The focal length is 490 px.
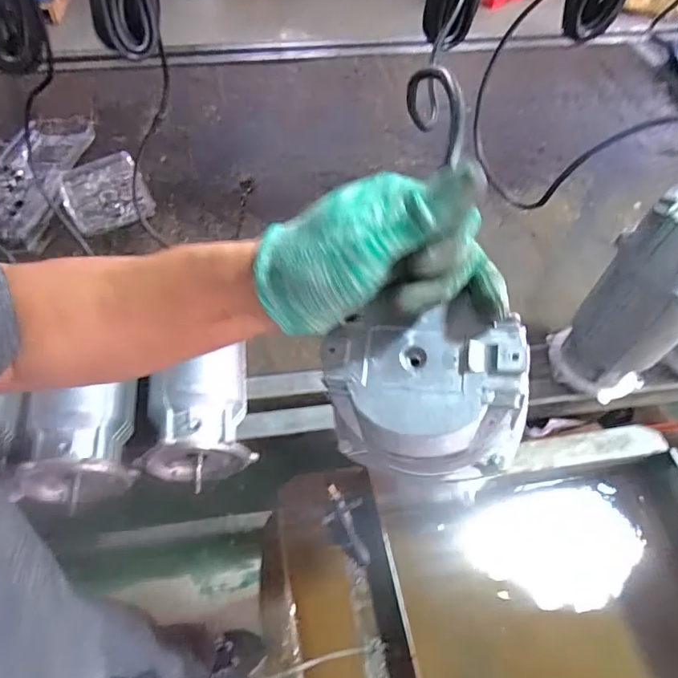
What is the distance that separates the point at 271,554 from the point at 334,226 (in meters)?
0.472

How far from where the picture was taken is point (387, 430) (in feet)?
0.946

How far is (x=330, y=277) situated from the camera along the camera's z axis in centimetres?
26.2

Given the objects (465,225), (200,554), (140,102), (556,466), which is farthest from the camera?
(200,554)

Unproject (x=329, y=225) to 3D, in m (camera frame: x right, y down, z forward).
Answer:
(-0.006, -0.058, 0.253)

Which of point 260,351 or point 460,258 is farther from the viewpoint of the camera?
point 260,351

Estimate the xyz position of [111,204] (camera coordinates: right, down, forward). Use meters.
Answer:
(-0.427, -0.250, 0.899)

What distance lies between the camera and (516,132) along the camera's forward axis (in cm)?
110.9

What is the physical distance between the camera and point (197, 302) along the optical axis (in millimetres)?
304

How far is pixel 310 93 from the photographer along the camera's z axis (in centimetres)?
124.6

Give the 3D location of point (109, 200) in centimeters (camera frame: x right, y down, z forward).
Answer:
(-43.0, -25.6, 90.0)

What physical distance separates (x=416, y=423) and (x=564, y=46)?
146.3 cm

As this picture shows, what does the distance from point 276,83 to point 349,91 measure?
185 mm

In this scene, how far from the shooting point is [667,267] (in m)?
0.560

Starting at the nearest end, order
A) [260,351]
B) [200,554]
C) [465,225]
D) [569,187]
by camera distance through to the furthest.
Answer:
[465,225] → [260,351] → [569,187] → [200,554]

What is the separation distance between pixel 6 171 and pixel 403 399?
3.234ft

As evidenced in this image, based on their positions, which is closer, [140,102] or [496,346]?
[496,346]

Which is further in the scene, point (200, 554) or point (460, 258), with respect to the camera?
point (200, 554)

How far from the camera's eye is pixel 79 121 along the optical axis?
3.565 ft

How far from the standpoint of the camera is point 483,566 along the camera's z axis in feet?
2.456

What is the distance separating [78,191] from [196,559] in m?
0.968

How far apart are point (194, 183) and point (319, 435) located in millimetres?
630

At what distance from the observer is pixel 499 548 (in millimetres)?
752
